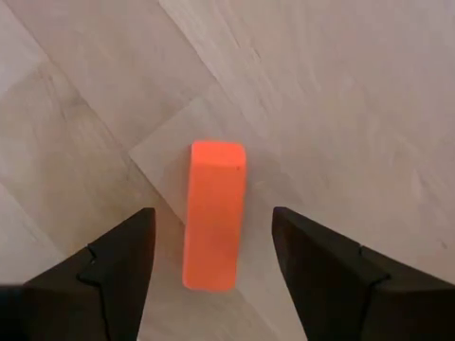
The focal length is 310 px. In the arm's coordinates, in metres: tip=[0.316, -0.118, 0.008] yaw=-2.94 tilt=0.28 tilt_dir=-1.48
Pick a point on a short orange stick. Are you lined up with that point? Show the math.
Short orange stick: at (215, 215)
Where the gripper would land: (215, 217)
Gap right in the image ≈ -0.001 m
Gap up in the image ≈ 0.001 m
Image right, in the arm's axes = (cos(yaw), sin(yaw)) = (cos(-2.94), sin(-2.94)) = (-0.980, -0.200)
Image up, in the arm's axes = (-sin(yaw), cos(yaw)) = (0.200, -0.980)
Move = gap right · image right + gap up · image up = -0.001 · (-0.980, -0.200) + 0.001 · (0.200, -0.980) = (0.001, -0.001) m
Target = tip + move = (0.316, -0.118) + (0.001, -0.001) = (0.317, -0.119) m
Distance to move = √(0.001² + (-0.001)²) = 0.001 m
Lined up (within 0.02 m)? 0.001 < 0.02, so yes
